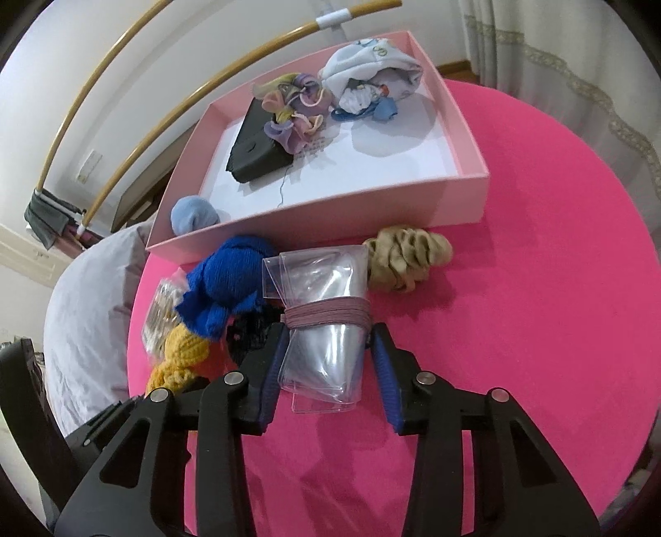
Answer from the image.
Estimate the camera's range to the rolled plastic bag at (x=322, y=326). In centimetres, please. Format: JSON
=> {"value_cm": 11.4}
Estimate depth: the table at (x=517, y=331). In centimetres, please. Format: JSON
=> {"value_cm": 11.1}
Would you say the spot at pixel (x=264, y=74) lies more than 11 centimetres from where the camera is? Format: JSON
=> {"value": true}
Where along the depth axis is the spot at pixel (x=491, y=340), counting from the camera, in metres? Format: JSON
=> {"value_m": 0.115}
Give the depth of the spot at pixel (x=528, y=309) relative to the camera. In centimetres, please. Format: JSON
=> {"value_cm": 11.1}
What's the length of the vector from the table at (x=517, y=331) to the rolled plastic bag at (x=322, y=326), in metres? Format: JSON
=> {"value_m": 0.108}
